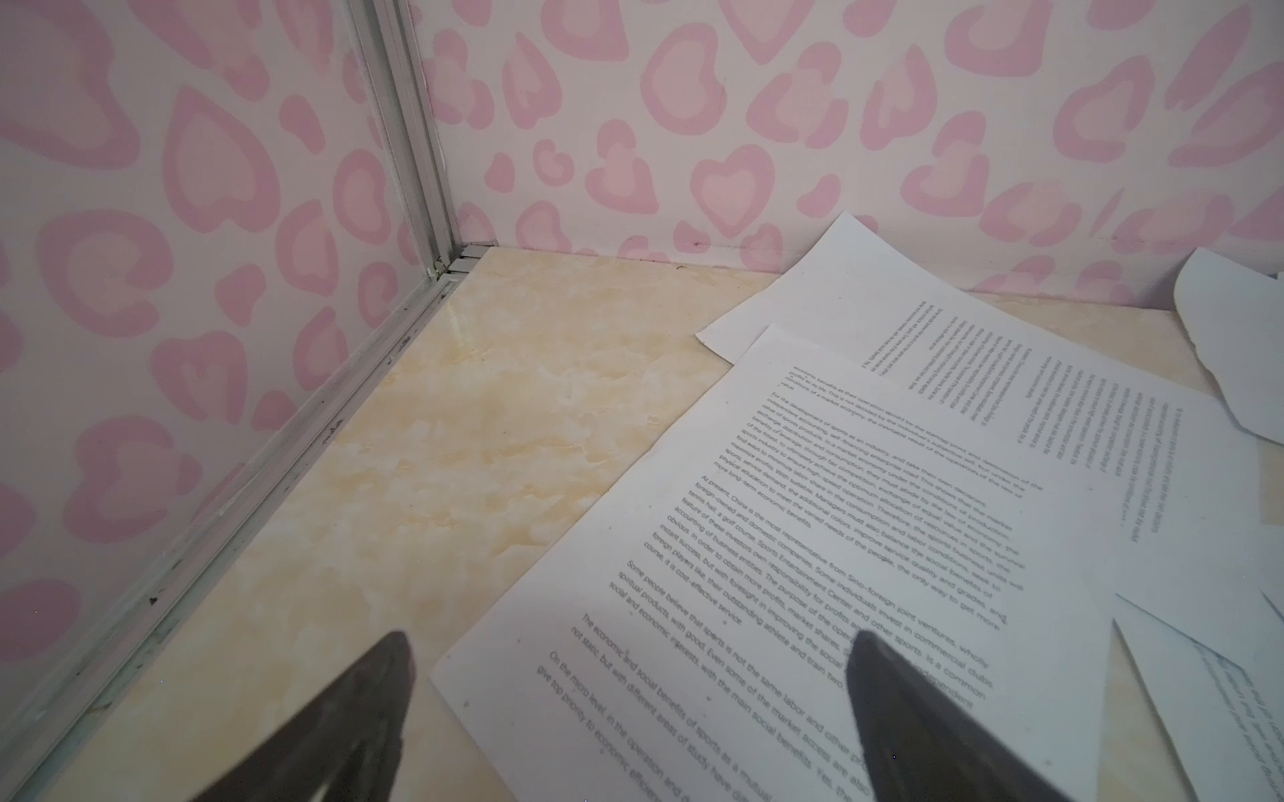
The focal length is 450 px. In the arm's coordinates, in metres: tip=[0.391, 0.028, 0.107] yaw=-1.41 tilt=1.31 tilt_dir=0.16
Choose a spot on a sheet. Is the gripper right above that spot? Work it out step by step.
Sheet: at (809, 516)
Where the gripper would land: (619, 777)
Gap right in the picture ≈ 0.099 m
Gap up in the picture ≈ 0.100 m
Picture right, in the arm's axes = (cos(yaw), sin(yaw)) = (cos(-1.41), sin(-1.41)) = (0.160, -0.987)
Picture up, in the arm's axes = (-sin(yaw), cos(yaw)) = (0.987, 0.160)
Move = gap right × picture right + gap up × picture up = 0.099 × (0.160, -0.987) + 0.100 × (0.987, 0.160) = (0.115, -0.082) m
Goal = tip + move = (0.391, 0.028) + (0.115, -0.082) = (0.506, -0.054) m
Length of the move = √(0.115² + (-0.082)²) = 0.141 m
Lined up (within 0.02 m)? 0.141 ≥ 0.02, so no
